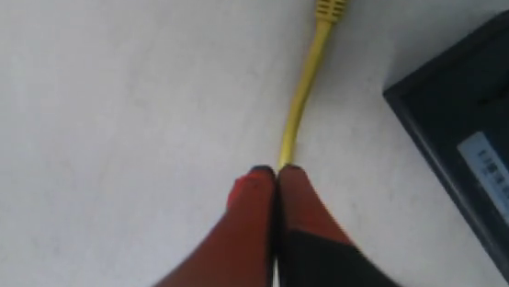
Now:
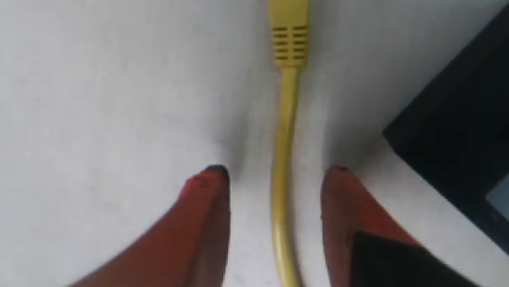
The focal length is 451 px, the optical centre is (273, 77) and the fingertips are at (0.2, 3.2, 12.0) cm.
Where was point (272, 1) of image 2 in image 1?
out of view
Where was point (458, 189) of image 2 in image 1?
[439, 136]
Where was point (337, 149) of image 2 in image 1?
[343, 99]
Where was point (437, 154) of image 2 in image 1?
[428, 107]
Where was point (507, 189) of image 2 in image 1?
[474, 143]
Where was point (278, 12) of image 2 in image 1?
out of view
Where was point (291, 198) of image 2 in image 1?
[299, 133]
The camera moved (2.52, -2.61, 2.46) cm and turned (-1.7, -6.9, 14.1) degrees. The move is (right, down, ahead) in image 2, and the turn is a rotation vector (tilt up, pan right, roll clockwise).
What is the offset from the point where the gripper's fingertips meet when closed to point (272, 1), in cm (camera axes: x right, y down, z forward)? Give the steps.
In image 1: out of view, so can't triangulate
Estimated depth ≈ 11.8 cm
Right of the camera = (x - centre x) * depth / focal length = (272 - 273) * 11.8 / 451 = 0.0 cm
Down from the camera = (y - centre y) * depth / focal length = (1 - 77) * 11.8 / 451 = -2.0 cm
From the fingertips = (right, down, depth) - fingertips = (0.0, -2.0, 11.8) - (0.2, 3.2, 12.0) = (-0.2, -5.2, -0.2) cm
Between the fingers? no
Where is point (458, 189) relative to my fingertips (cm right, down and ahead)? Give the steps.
In image 1: (439, 136)
Lens distortion: small
With the camera's turn undone = (439, 136) rotated by (1.7, 6.9, -14.1) degrees = (511, 74)
Shift in y = 74 - 189 = -115 px
Pixels from centre = 74 - 77 = -3 px
Depth = (focal length * move down - pixels from centre * move ahead) / shift = (451 * (-2.61) - (-3) * 2.46) / (-115) = (-1177.11 - (-7.38)) / (-115) = -1169.73 / (-115) = 10.2 cm
Right of the camera = (x - centre x) * depth / focal length = (458 - 273) * 10.2 / 451 = 4.2 cm
Down from the camera = (y - centre y) * depth / focal length = (189 - 77) * 10.2 / 451 = 2.5 cm
From the fingertips = (right, down, depth) - fingertips = (4.2, 2.5, 10.2) - (0.2, 3.2, 12.0) = (4.0, -0.7, -1.8) cm
Between the fingers? maybe
